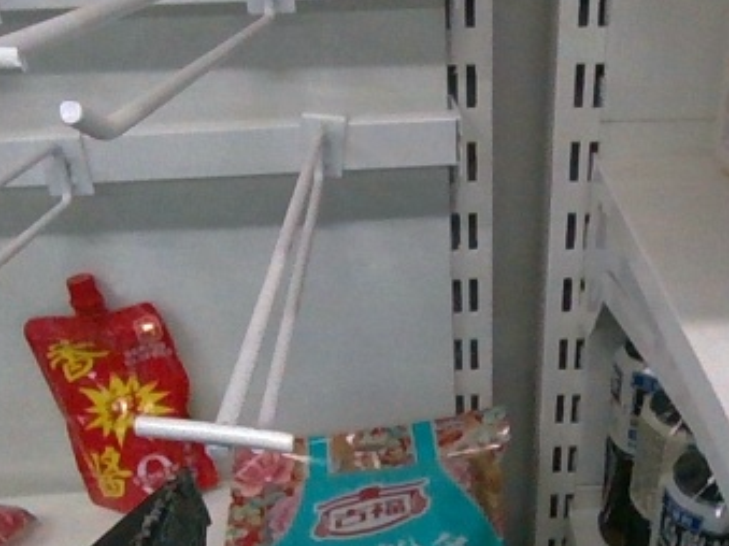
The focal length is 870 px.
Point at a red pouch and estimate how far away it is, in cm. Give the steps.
Location: (110, 364)
Endpoints: (63, 413), (181, 366)
Apparent size = √((181 − 63)² + (413 − 366)²) = 127 px
Actual size ≈ 8.4 cm
Distance = focal length × actual size ÷ apparent size = 870 × 8.4 ÷ 127 = 57.5 cm
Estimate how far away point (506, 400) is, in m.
0.675
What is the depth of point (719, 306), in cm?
38.6
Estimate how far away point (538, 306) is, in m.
0.633
